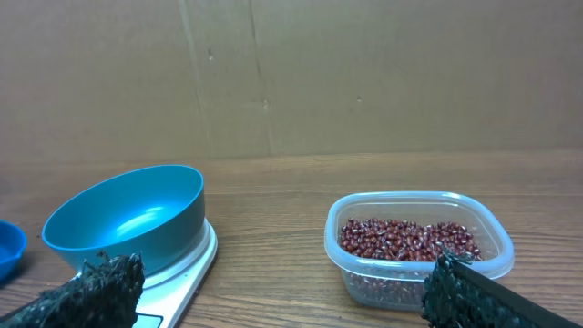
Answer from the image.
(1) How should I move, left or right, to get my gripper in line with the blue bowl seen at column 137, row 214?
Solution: Left, that's it.
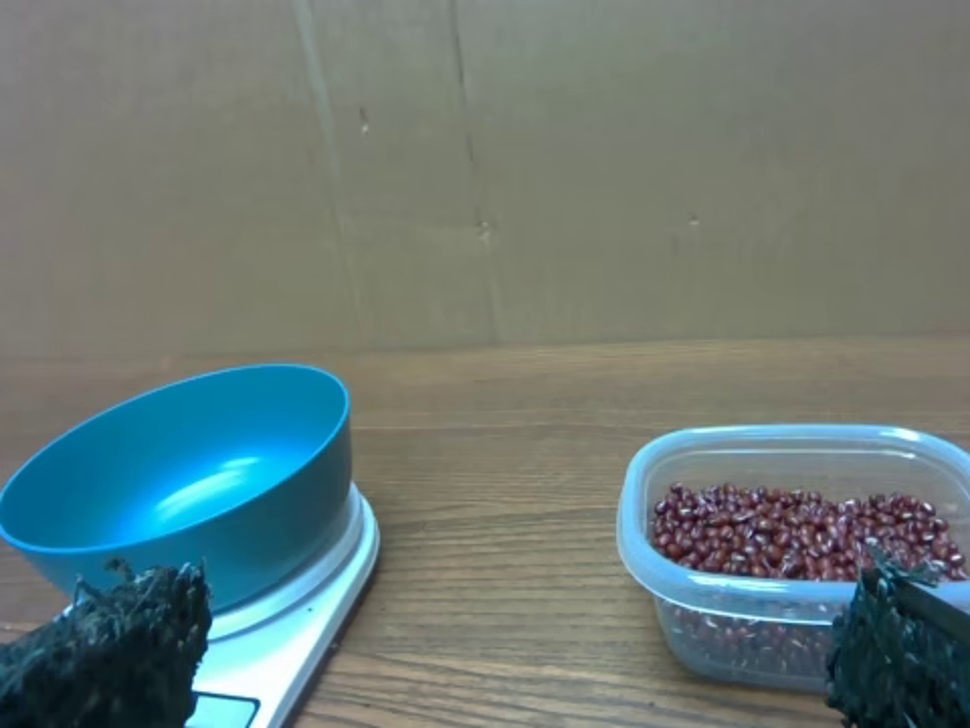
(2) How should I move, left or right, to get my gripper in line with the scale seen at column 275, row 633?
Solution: Left, that's it.
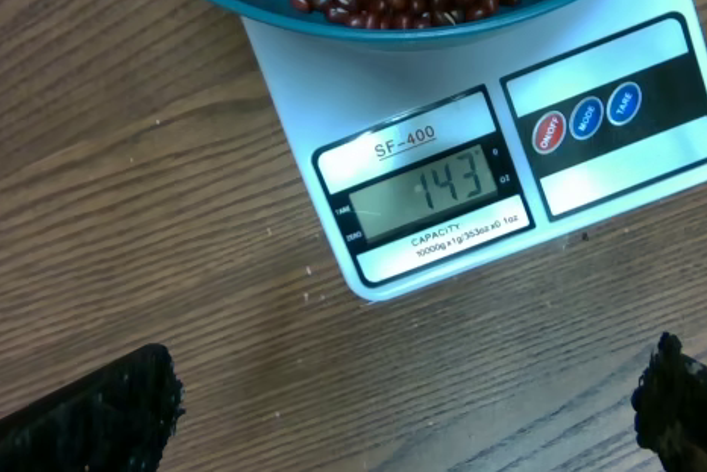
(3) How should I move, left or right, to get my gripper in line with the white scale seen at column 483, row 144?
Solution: Right, that's it.
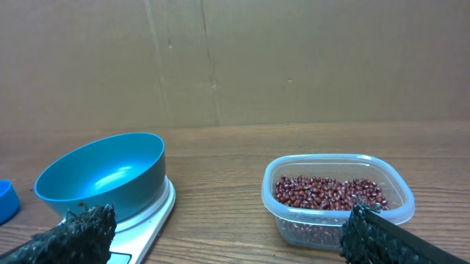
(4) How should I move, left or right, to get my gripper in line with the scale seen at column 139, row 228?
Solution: Left, that's it.
